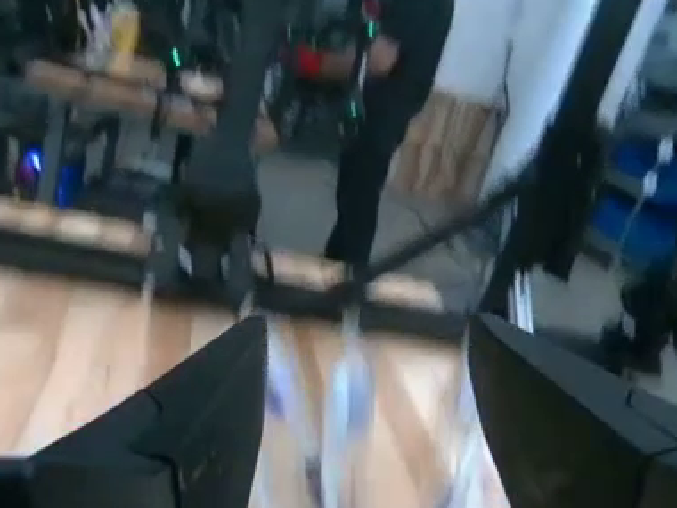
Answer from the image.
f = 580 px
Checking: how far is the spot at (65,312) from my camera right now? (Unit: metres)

0.542 m

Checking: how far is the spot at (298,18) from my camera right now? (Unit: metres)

0.576 m

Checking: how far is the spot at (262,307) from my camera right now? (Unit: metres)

0.655 m

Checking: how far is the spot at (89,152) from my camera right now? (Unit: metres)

2.645 m

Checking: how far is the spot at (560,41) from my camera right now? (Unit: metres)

4.459 m

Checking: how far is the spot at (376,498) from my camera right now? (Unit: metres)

0.438 m

